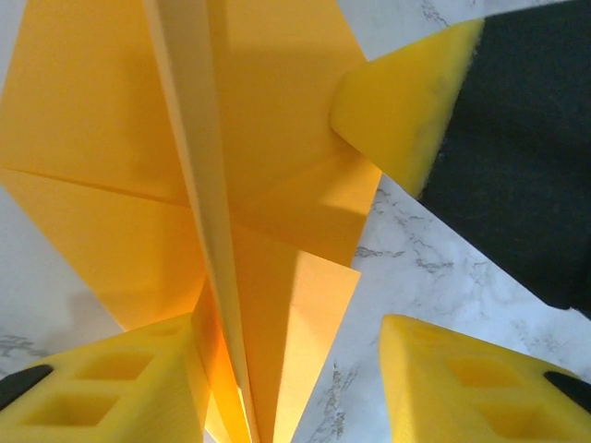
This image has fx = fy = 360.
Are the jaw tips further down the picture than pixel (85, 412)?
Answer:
no
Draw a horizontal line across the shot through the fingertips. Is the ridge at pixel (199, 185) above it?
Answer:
yes
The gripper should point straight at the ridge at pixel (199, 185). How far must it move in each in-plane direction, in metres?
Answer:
0.022 m to the left / 0.040 m up
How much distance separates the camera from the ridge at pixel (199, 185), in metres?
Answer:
0.079 m
